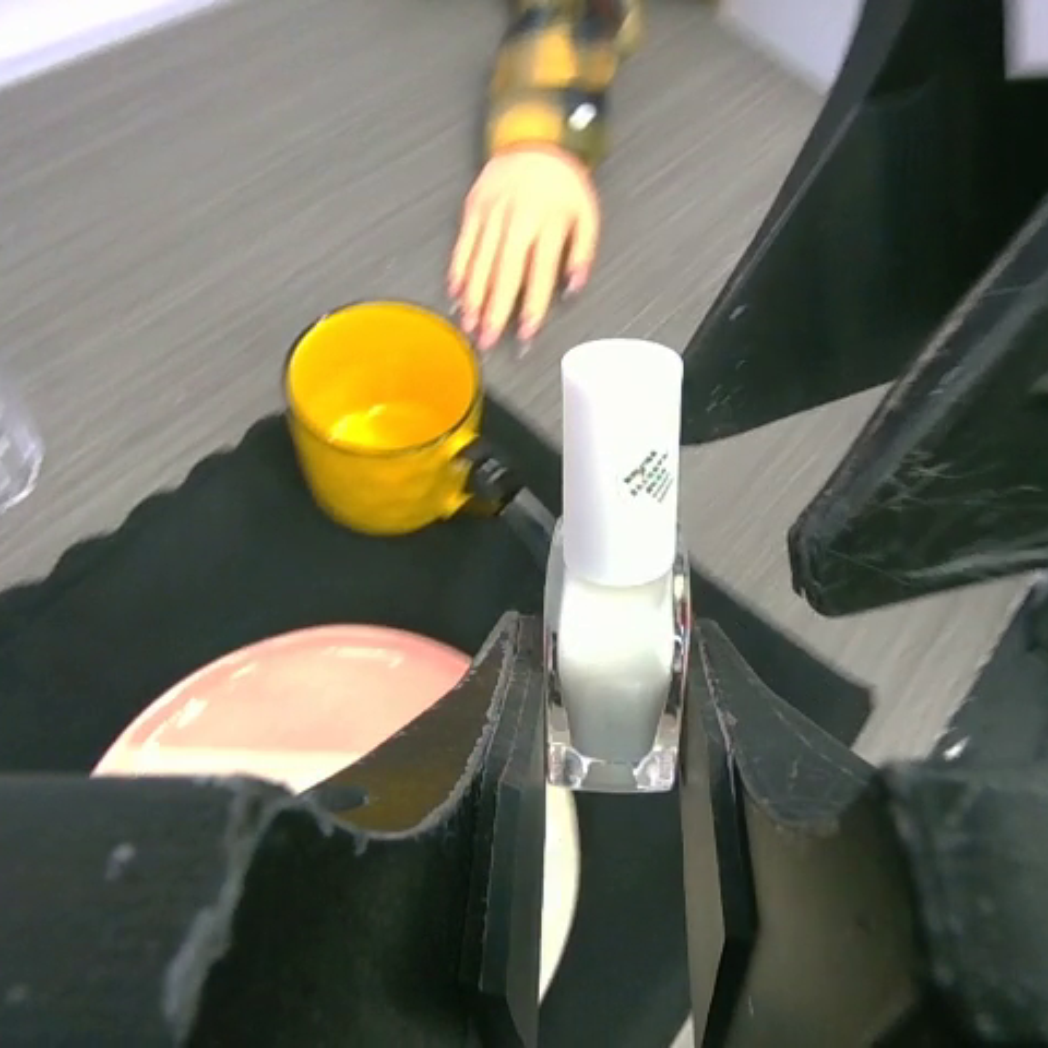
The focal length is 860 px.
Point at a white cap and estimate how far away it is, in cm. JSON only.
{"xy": [623, 383], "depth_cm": 10.9}
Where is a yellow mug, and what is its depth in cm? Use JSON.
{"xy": [380, 372], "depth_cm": 44.4}
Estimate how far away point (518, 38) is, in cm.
59.6
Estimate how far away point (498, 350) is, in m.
0.52
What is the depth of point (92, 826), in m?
0.03
